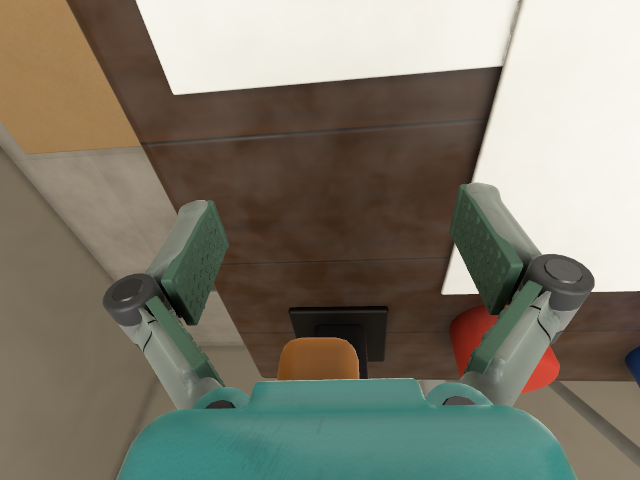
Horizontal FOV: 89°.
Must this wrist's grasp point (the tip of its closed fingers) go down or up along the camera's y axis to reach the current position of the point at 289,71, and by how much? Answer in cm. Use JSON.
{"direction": "up", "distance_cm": 9.6}

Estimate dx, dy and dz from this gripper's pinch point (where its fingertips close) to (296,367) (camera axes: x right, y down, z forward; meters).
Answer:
(-0.016, 0.063, -0.001)

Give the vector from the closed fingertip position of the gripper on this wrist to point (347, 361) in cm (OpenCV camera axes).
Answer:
(0.5, 6.1, 0.0)

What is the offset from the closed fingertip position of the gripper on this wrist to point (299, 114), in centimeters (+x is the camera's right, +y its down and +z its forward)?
(-2.1, -7.8, 9.2)

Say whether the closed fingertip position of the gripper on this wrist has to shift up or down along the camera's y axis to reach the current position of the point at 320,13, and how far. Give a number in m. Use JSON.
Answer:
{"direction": "up", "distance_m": 0.117}

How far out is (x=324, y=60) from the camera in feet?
0.650

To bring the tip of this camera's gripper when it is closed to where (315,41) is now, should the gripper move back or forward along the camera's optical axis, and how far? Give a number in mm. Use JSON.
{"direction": "forward", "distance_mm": 55}

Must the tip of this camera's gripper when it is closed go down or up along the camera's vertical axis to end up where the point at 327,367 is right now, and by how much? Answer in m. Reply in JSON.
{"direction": "down", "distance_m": 0.063}

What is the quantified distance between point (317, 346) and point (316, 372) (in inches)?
0.46

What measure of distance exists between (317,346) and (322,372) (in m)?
0.012

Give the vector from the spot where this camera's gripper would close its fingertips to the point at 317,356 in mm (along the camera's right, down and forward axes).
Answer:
(-7, 60, 2)

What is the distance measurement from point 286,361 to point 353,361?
29 mm

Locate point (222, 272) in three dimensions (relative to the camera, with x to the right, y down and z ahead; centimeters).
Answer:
(-10.7, 3.6, 35.4)

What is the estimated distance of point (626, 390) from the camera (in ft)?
5.412

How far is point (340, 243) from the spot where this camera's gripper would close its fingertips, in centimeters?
17.9

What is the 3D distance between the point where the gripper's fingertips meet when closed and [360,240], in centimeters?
17.8

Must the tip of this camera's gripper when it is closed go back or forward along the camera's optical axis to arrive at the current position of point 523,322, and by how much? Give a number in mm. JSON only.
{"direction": "back", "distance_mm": 59}

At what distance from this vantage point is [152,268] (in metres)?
0.103

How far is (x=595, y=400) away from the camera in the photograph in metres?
1.631

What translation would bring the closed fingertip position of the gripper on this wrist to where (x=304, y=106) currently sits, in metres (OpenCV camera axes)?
(-0.017, -0.082, 0.088)
